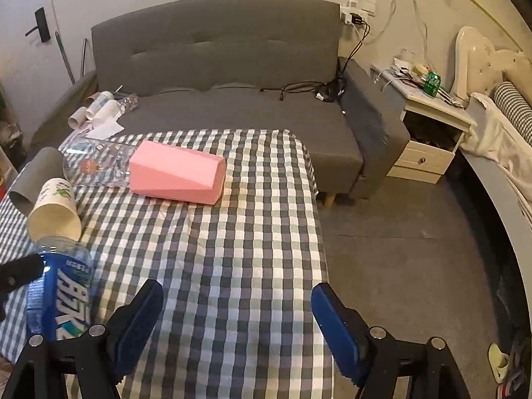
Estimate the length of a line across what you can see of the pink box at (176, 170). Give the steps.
Real size: about 5.7 cm
Edge pixels: (171, 199), (181, 147)
Apparent size = sqrt((181 - 171)^2 + (199 - 147)^2) = 53 px
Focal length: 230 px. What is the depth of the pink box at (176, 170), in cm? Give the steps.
Depth = focal length * real size / apparent size = 230 * 5.7 / 53 = 24.7 cm
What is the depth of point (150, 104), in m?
0.866
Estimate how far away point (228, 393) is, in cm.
15.0
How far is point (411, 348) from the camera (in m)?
0.060
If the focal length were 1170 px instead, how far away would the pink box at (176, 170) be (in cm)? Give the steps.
Depth = focal length * real size / apparent size = 1170 * 5.7 / 53 = 125.8 cm
